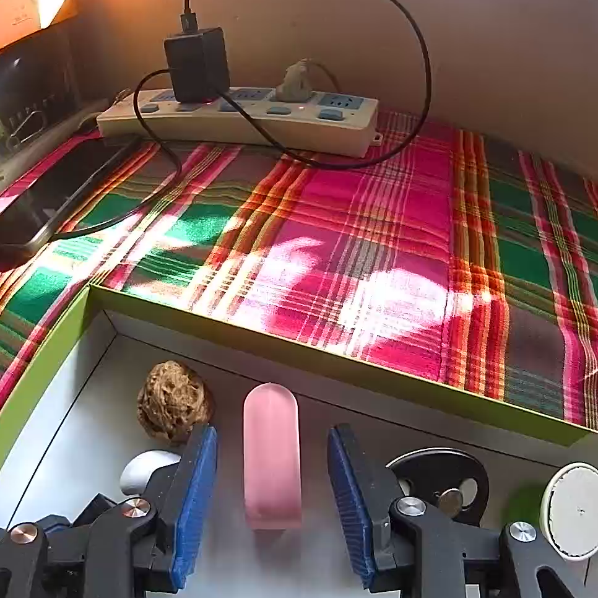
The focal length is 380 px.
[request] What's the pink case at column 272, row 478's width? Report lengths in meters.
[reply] 0.017 m
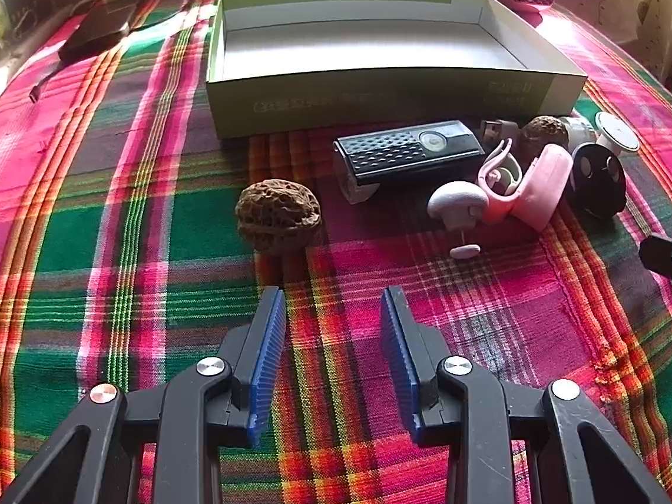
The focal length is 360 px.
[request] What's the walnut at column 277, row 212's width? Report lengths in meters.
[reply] 0.031 m
